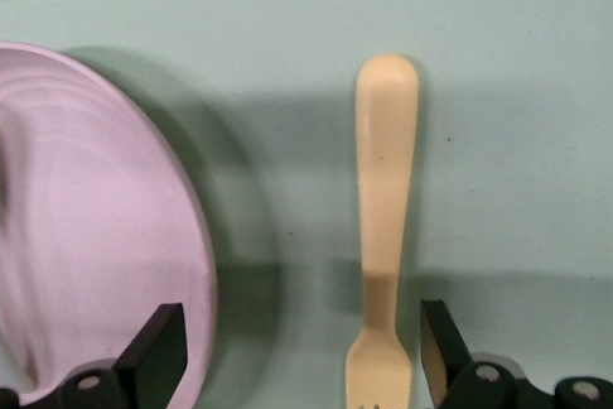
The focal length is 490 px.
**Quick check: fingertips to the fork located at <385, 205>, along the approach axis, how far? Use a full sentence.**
The forward distance from the fingertips along the approach axis to the fork located at <385, 205> is 1.8 cm.

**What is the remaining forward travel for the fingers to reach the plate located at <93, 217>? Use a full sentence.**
Projected onto the approach axis, the distance from the fingertips to the plate located at <93, 217> comes to 6.7 cm.

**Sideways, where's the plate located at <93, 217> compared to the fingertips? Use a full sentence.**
Seen from the wrist camera, the plate located at <93, 217> is offset from the fingertips by 10.2 cm left.

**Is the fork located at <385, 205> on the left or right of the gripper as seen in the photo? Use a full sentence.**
For alignment with the fork located at <385, 205>, the direction of travel is right.

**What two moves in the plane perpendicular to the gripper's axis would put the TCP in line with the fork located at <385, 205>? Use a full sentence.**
To line the gripper up with the fork located at <385, 205> in its own frame, it should move 2.9 cm right and 3.5 cm up.

